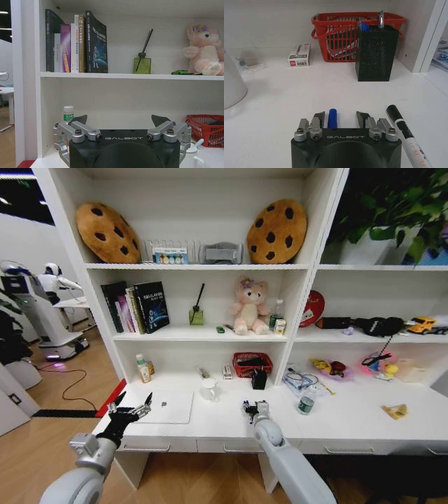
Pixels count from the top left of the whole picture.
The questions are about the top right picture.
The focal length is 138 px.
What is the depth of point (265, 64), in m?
0.388
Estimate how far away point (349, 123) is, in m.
0.213
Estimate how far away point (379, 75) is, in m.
0.303
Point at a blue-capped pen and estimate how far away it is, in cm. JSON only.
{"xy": [333, 118], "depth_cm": 20.4}
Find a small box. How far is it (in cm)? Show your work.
Location: (299, 54)
Endpoints: (289, 54), (309, 54)
Apparent size = 309 - 289 = 20 px
True size ≈ 6.0 cm
Depth = focal length * true size / apparent size = 138 * 6.0 / 20 = 41.4 cm
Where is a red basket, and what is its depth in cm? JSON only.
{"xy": [339, 33], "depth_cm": 34.8}
